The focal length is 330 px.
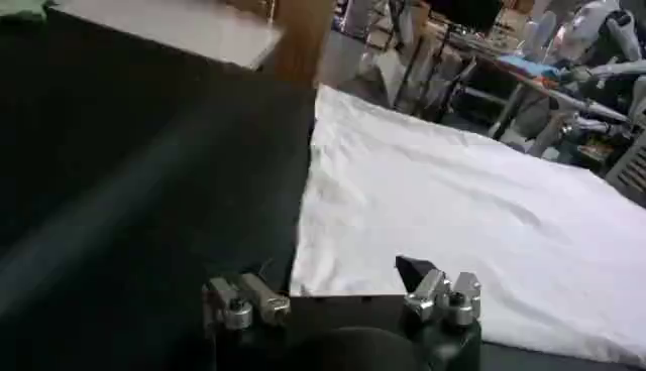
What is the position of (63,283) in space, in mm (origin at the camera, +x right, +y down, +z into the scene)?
(-172, 66, 221)

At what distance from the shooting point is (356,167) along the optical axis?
19.15 inches

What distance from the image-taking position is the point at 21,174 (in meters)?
0.289

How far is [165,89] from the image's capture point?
1.750ft

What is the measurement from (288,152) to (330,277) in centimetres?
22.6

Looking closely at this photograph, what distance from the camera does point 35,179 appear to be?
290 millimetres

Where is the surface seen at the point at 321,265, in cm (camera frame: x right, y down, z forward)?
(0.1, 7.4, 30.7)

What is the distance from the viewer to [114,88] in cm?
48.5

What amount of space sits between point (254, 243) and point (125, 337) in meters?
0.125

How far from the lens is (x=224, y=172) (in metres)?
0.391

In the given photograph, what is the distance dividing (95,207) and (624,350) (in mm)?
501

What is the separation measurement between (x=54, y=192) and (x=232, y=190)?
6.14 inches

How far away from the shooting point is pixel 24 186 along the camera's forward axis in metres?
0.279

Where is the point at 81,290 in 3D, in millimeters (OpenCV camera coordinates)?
(-160, 70, 221)

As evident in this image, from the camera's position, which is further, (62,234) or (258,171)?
(258,171)

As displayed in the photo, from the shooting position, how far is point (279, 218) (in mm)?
348

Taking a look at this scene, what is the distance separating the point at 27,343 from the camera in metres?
0.188

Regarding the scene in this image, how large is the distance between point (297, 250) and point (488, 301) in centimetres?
19.5

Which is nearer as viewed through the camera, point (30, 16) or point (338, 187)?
point (338, 187)

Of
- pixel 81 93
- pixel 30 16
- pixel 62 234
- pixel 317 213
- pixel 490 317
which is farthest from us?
pixel 30 16

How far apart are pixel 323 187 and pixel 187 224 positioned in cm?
17.5

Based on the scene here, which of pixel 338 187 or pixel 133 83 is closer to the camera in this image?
pixel 338 187

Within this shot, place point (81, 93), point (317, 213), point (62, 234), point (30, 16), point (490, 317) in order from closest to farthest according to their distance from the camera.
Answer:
point (62, 234), point (490, 317), point (317, 213), point (81, 93), point (30, 16)
